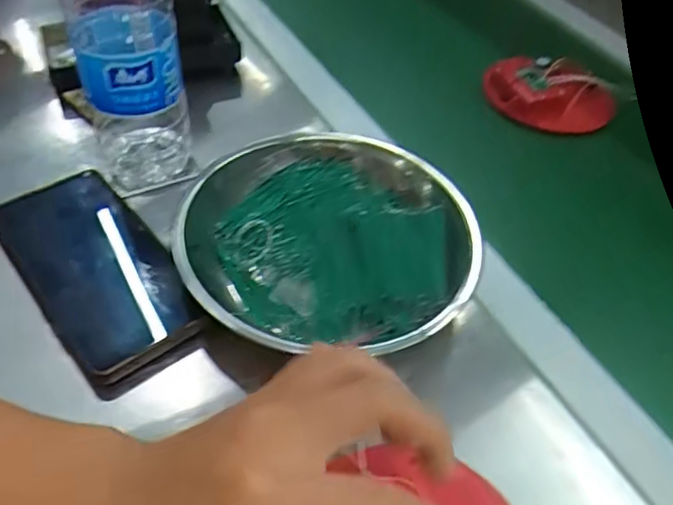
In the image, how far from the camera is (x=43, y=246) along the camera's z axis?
1.205 feet

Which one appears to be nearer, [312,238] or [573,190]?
[312,238]

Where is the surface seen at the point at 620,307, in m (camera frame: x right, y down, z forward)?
(0.277, 0.054, 0.561)

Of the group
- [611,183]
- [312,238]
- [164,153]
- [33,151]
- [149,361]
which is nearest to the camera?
[149,361]

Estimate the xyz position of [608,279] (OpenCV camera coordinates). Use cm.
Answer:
(26.5, 2.6, 56.1)

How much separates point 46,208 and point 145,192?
6.8cm

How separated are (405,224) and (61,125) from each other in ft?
1.467

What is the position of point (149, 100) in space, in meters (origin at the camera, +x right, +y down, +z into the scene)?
(-0.121, -0.098, 0.374)

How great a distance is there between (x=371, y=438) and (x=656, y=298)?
43.6 centimetres

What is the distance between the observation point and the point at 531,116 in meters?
0.535

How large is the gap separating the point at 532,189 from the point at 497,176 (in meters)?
0.049

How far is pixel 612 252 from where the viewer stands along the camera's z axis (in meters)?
0.559

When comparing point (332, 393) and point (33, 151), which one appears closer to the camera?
point (332, 393)

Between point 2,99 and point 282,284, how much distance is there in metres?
0.454

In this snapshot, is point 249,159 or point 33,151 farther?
point 33,151

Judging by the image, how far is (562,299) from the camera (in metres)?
0.605

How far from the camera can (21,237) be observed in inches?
14.79

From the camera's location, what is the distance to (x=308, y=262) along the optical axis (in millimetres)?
377

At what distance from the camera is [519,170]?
62.1 centimetres

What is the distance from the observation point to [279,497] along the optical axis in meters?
0.193

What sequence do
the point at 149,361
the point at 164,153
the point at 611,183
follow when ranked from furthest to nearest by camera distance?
1. the point at 611,183
2. the point at 164,153
3. the point at 149,361

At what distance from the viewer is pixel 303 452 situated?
0.206 metres

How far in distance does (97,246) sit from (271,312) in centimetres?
11.9
